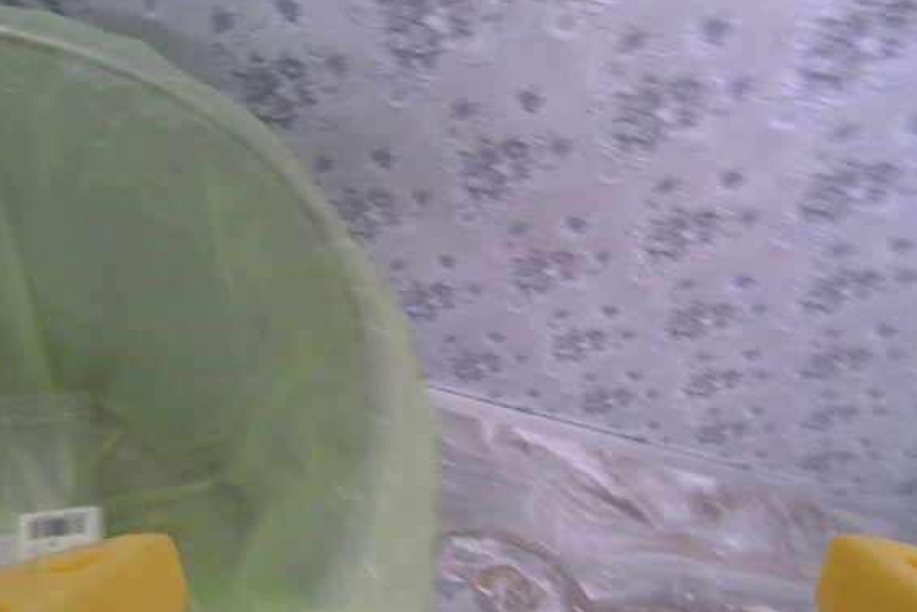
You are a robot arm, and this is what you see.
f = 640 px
Question: Want the white barcode sticker at <57, 529> farther from the image centre? Push it from which side, left or right?
Answer: Right.

Question: Would a person facing the camera need to reach to their left to get the white barcode sticker at <57, 529>?
Answer: No.

